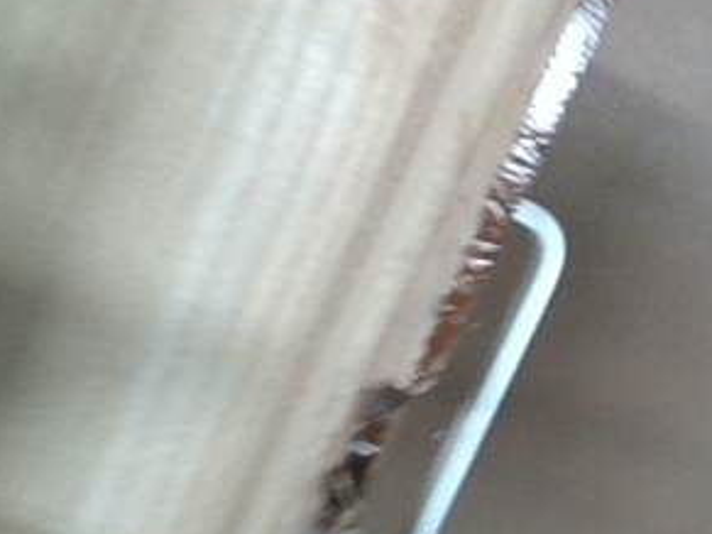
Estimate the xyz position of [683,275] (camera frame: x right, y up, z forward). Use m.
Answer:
(0.161, -0.004, 0.452)

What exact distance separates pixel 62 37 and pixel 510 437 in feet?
0.904

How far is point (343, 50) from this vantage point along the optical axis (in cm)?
31.6

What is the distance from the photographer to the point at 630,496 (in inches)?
18.50

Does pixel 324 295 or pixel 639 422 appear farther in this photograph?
pixel 639 422

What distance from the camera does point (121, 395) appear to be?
0.329 meters

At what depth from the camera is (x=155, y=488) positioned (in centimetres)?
33.6

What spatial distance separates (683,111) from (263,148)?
0.735 ft

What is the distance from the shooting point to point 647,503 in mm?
471

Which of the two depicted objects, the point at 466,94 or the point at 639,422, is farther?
the point at 639,422

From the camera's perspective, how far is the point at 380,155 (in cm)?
32.3

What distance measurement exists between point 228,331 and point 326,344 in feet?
0.111

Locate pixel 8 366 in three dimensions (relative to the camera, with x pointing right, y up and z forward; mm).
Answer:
(-112, -32, 322)

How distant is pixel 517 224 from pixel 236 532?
145 millimetres

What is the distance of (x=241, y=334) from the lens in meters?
0.330

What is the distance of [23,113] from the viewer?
31.0 centimetres

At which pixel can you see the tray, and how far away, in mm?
(162, 270), 323 mm

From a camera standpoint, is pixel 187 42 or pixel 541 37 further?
pixel 187 42
